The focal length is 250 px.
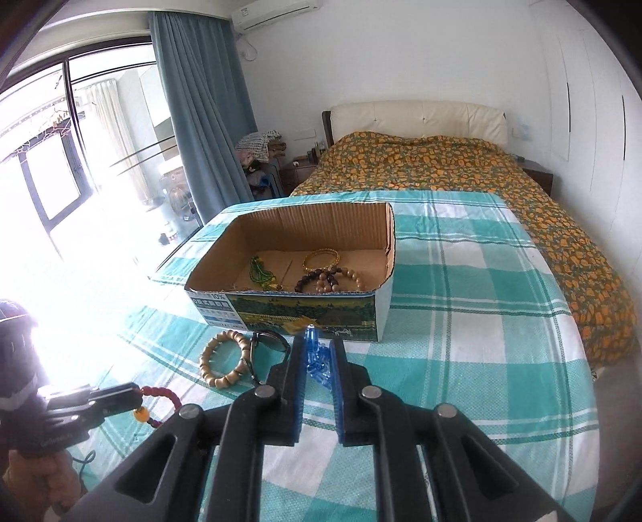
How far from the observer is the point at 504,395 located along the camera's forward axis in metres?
0.18

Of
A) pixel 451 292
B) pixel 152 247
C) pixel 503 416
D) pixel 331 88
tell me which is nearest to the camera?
pixel 503 416

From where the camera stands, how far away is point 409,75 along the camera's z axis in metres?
1.51

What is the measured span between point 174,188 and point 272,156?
3.603 feet

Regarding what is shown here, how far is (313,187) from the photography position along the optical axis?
5.152 ft

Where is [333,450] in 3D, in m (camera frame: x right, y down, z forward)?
(0.017, 0.168, 0.198)

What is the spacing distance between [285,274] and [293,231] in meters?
0.08

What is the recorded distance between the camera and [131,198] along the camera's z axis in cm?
227.3

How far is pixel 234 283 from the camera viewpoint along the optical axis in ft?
1.43

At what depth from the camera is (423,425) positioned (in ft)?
0.21

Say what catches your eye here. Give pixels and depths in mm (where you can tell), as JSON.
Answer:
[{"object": "orange patterned cover", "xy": [461, 160], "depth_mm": 1486}, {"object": "blue bead necklace", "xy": [316, 357]}]

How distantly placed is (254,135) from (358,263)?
2.39 metres

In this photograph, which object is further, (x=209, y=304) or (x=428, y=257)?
(x=428, y=257)

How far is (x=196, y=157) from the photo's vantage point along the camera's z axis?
1.51m

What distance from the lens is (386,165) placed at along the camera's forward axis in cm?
165.0

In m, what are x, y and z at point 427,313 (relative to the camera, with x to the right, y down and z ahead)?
(0.146, 0.047, 0.298)

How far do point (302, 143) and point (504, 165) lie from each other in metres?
1.93
